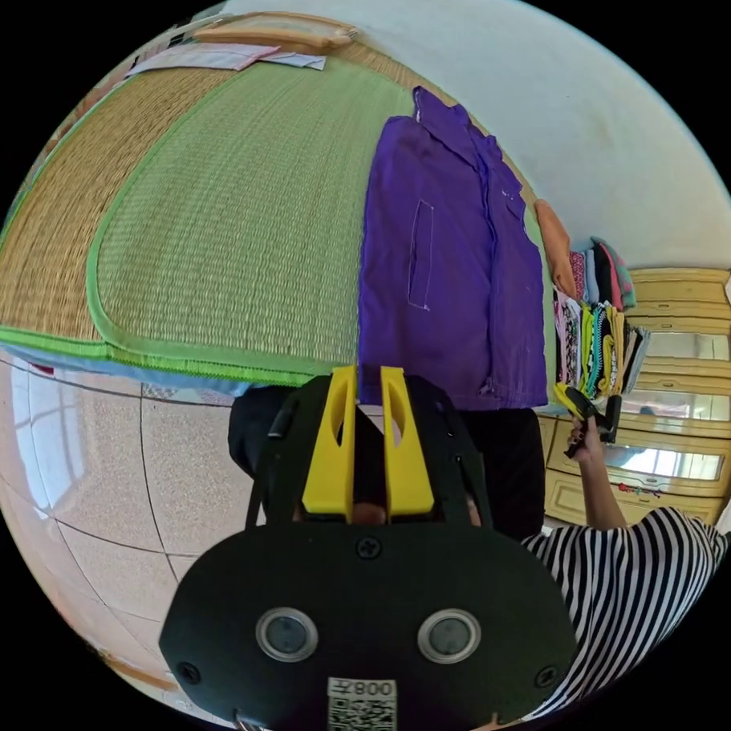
[request] Pick the farther one: the point at <347, 270> or the point at <288, 353>.
[reply] point at <347, 270>
[request] Pick the farther one: the point at <280, 322> or the point at <550, 288>.
[reply] point at <550, 288>
[request] Pick the farther one: the point at <322, 225> or the point at <469, 337>.
[reply] point at <469, 337>
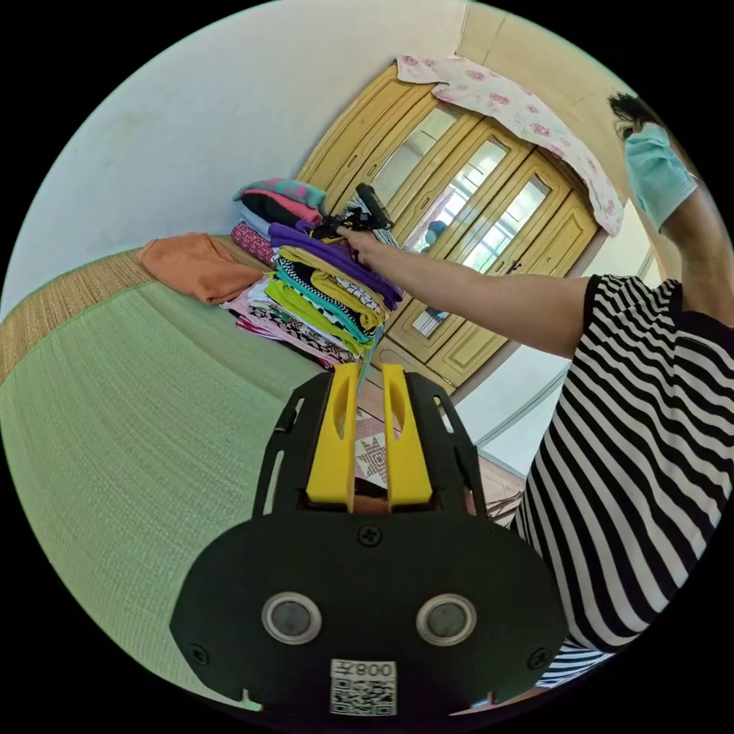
[request] Pick the farther one: the point at <450, 527> or the point at <316, 437>.
[reply] point at <316, 437>
[request] Pick the farther one: the point at <521, 439> or the point at <211, 342>.
[reply] point at <521, 439>
[request] Pick the farther one: the point at <199, 498> or the point at <390, 295>.
[reply] point at <390, 295>
